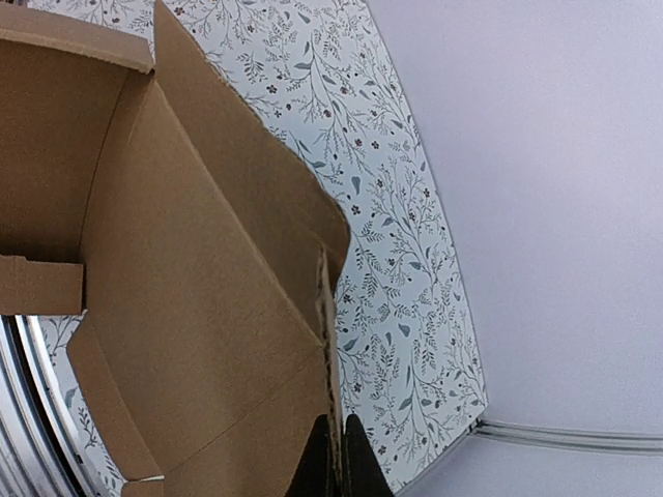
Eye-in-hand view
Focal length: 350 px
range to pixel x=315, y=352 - 4.7 inches
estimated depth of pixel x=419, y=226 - 25.5 inches
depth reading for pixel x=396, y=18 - 26.3 inches
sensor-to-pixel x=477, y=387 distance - 26.8 inches
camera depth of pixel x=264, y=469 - 5.7 inches
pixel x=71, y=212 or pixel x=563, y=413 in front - Pixel x=71, y=212
